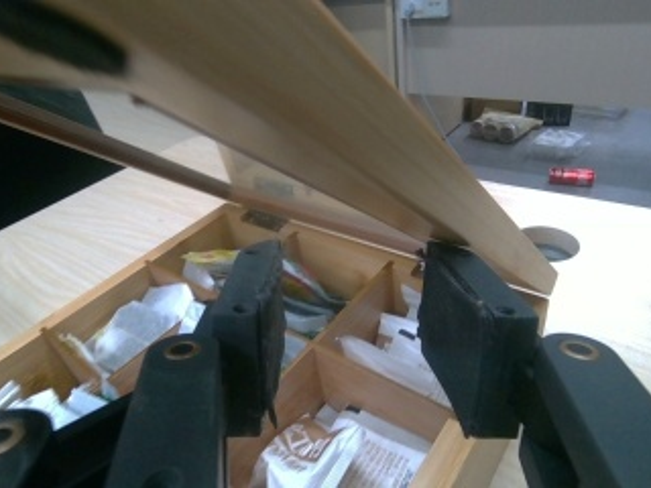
Looking through the camera, the sachets at (139,318) is about 24.8 cm away.
Given point (456,59) and point (334,442), the farther one from the lens is point (456,59).
Relative to the camera, point (647,253) sits at a depth of 33.3 cm.
The range offset of point (424,31) beyond point (112,324) is 121.2 cm.
Between point (446,466) and point (641,39), the one lying at greater depth is point (641,39).
In the real scene, point (456,59) and the sachets at (139,318) are separated by 149.5 cm, point to point.
The vector from point (334,442) to point (112,324) has a length of 15.7 cm.
